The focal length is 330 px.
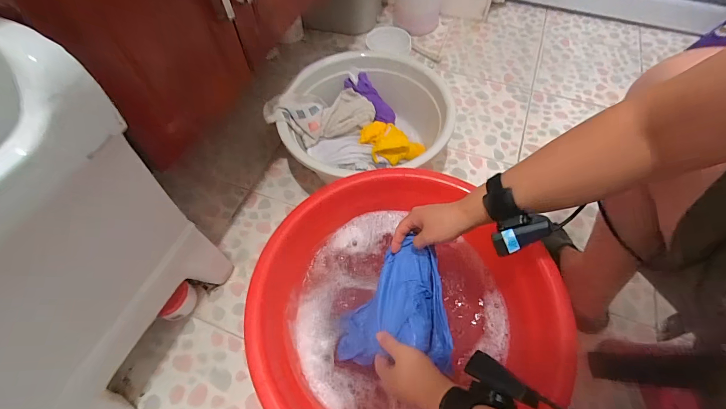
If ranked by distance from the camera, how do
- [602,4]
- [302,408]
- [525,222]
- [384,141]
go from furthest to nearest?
[602,4] → [384,141] → [302,408] → [525,222]

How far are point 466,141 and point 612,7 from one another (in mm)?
700

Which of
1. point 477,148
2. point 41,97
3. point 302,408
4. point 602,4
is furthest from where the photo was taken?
point 602,4

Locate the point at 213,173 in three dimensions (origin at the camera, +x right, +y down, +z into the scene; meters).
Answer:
(-0.372, -0.077, 0.820)

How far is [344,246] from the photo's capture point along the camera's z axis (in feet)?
2.06

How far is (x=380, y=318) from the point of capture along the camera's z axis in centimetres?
48.9

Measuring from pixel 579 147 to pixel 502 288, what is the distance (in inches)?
11.01

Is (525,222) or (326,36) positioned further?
(326,36)

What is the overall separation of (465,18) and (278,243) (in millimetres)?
965

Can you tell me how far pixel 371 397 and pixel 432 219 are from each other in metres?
0.30

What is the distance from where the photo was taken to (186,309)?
65.2 cm

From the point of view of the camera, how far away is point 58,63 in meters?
0.28

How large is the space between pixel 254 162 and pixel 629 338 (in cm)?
88.4

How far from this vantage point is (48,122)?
0.29 m

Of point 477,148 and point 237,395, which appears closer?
point 237,395

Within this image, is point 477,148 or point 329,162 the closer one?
point 329,162

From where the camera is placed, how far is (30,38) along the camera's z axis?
0.915 feet

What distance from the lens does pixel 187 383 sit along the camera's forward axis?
600 mm

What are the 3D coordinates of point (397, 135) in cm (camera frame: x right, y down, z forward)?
(8.0, -16.0, 76.9)

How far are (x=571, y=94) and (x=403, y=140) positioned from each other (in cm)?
54.5

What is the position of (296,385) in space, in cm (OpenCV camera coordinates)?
(-9.9, 27.0, 49.1)

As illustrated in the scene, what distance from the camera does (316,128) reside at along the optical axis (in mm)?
785

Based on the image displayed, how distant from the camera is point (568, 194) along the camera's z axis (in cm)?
37.0
